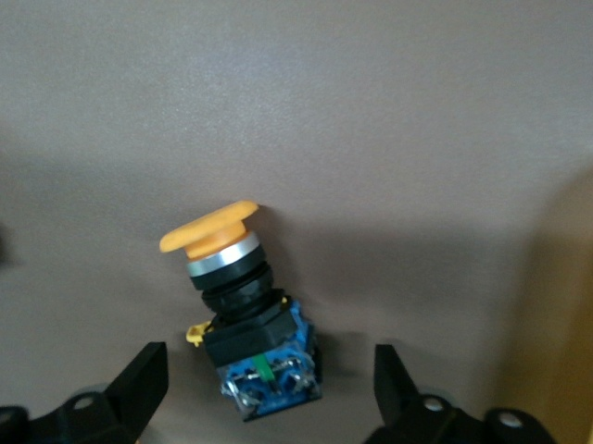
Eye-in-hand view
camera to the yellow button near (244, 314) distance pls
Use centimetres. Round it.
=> Around 13 centimetres.
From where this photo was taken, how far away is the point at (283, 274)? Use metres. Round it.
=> Roughly 0.15 metres from the viewpoint.
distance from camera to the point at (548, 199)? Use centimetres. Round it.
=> The depth is 14 centimetres.
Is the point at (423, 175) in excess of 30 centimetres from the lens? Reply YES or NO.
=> NO
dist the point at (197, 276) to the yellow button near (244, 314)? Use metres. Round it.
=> I'd say 0.02 metres.
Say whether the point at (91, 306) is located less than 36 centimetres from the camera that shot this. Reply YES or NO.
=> YES
